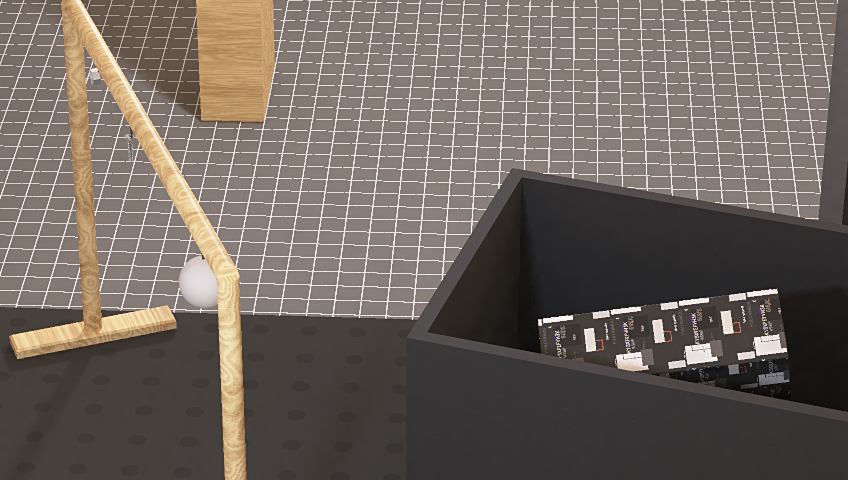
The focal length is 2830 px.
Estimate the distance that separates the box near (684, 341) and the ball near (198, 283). 0.45 m.
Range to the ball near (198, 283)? 2.25 m.
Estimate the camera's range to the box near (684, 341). 2.43 m.
